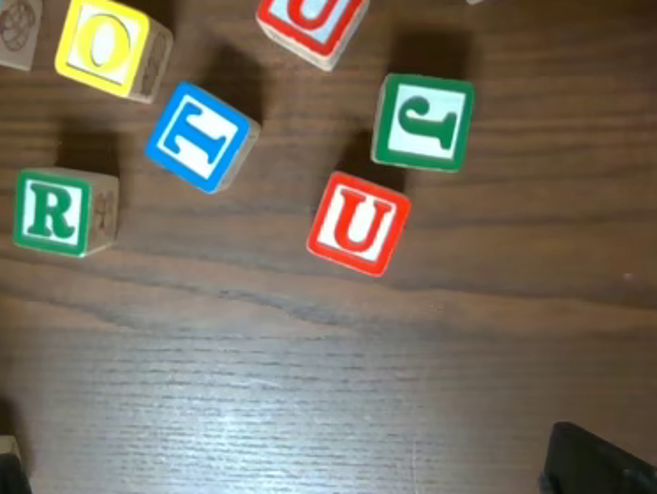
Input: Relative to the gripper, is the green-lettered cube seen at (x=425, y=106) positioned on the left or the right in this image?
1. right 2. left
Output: 1
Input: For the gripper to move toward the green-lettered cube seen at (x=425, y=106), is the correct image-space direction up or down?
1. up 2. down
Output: 1
